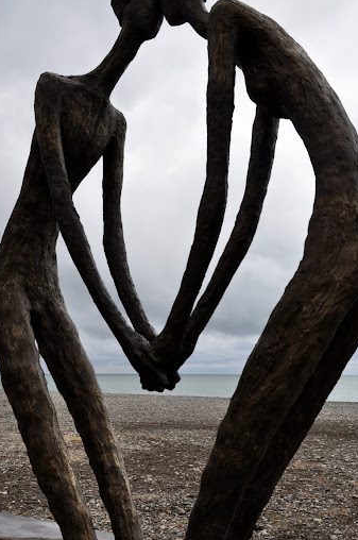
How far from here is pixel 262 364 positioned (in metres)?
2.28

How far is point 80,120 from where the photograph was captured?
3.41m

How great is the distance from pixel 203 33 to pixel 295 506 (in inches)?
215

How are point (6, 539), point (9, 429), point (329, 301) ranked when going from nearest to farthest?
point (329, 301) < point (6, 539) < point (9, 429)

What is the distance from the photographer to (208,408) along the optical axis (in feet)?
73.8

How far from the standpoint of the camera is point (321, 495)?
23.1 feet

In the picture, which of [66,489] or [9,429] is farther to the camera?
[9,429]

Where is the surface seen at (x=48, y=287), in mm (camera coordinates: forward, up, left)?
(3438, -106, 787)

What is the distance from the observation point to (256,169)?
294 cm

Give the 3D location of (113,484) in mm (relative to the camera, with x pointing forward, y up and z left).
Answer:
(3235, -1216, 374)

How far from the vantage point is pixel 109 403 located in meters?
24.5

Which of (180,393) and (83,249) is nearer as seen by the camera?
(83,249)

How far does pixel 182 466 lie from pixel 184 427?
17.6 ft

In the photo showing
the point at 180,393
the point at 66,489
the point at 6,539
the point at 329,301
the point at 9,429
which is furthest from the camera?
the point at 180,393

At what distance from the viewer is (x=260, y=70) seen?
2.69 m

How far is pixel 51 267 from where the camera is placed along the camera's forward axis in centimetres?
349

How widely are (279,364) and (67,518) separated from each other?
149cm

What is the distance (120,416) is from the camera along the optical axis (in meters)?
17.1

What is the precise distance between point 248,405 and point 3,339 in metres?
1.52

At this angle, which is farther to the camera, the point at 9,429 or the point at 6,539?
the point at 9,429

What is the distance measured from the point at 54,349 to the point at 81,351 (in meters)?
0.16

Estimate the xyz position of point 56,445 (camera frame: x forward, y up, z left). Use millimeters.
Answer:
(3027, -933, 648)

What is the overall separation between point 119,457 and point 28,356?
0.81 m
